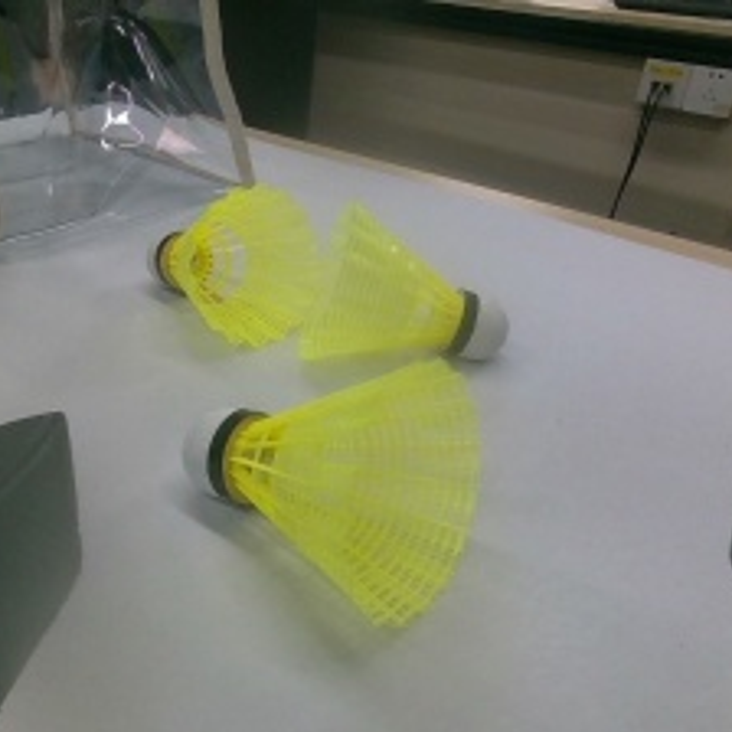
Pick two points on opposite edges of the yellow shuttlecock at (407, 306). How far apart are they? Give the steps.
Real span: about 7.3 cm
Edge pixels: (333, 282), (504, 339)
Span in the image = sqrt((504 - 333)^2 + (339 - 282)^2) = 180 px
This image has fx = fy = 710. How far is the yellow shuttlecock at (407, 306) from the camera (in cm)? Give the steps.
Distance from the camera = focal length * real span / span in the image = 710 * 7.3 / 180 = 28.8 cm
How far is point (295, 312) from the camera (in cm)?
31.1
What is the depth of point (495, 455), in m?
0.239
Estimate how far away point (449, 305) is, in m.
0.280
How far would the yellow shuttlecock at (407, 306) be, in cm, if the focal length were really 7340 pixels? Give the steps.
Distance from the camera = focal length * real span / span in the image = 7340 * 7.3 / 180 = 297.7 cm
